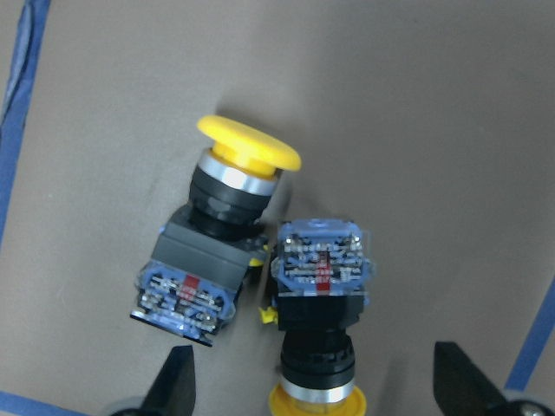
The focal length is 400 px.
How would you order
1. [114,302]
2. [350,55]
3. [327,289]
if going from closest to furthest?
[327,289]
[350,55]
[114,302]

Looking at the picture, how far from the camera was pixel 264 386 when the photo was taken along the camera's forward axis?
0.192m

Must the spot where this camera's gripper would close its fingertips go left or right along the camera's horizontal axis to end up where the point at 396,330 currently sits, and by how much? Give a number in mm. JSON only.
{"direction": "right", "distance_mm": 42}

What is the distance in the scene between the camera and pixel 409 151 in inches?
6.78

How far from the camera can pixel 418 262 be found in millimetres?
182

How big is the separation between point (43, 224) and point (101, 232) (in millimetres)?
26

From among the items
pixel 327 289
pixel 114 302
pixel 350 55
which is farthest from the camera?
pixel 114 302

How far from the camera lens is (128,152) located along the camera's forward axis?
0.568 ft

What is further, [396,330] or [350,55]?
[396,330]

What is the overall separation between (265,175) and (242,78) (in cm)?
4.6

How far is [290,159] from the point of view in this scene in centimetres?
14.8

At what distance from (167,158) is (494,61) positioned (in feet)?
0.470

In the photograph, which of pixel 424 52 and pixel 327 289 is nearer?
pixel 327 289

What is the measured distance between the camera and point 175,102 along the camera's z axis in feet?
0.556

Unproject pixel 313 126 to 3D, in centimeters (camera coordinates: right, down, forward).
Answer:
(1.4, -3.4, 17.0)

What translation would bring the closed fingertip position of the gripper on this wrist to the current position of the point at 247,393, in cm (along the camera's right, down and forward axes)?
(-2.8, 3.1, 3.2)

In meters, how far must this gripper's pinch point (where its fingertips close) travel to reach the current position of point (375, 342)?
0.043

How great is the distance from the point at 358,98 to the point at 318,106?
17 millimetres

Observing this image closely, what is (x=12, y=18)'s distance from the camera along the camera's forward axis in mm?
162

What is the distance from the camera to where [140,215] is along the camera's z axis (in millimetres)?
179

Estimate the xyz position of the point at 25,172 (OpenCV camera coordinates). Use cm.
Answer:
(-11.1, -1.5, 17.4)

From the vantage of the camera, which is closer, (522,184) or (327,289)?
(327,289)

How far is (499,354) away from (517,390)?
0.074 feet

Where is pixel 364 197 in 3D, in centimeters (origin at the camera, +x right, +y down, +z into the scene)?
(3.7, -0.4, 17.6)

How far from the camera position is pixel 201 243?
15.1 centimetres

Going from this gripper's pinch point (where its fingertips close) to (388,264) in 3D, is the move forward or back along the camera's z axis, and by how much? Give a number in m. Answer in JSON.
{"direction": "forward", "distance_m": 0.021}

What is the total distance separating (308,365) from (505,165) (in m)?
0.119
